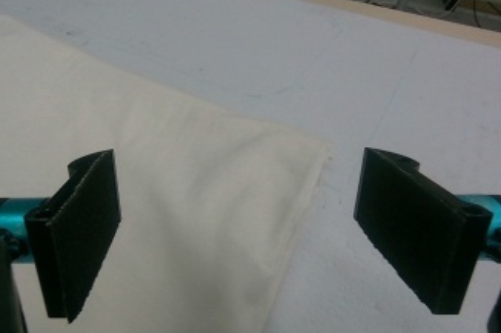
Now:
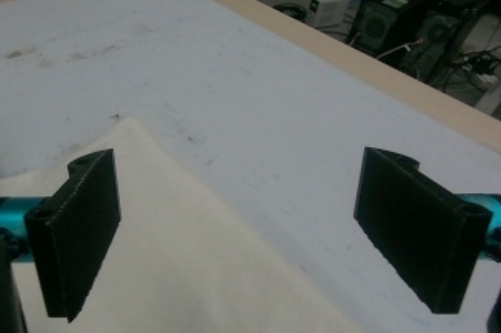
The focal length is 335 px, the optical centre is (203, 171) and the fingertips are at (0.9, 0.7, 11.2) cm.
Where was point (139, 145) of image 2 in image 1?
[14, 33]
